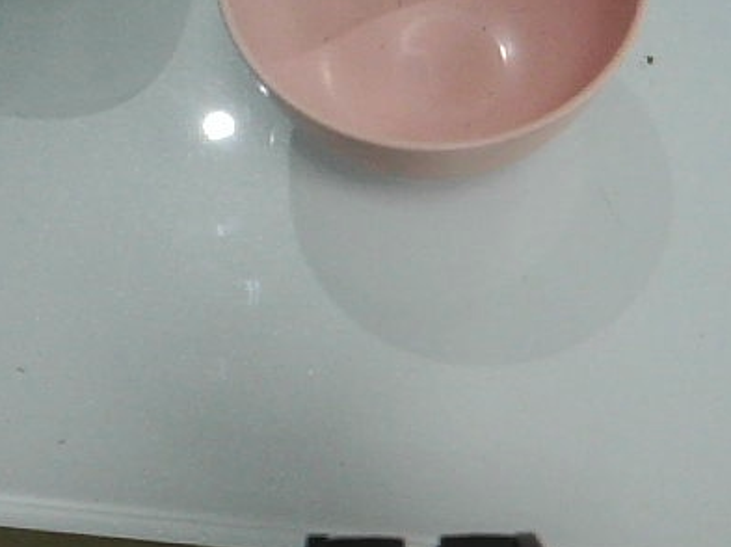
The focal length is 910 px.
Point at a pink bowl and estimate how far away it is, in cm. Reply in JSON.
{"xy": [438, 53], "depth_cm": 33.0}
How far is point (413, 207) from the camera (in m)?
0.33
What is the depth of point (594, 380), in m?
0.31
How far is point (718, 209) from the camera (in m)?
0.33
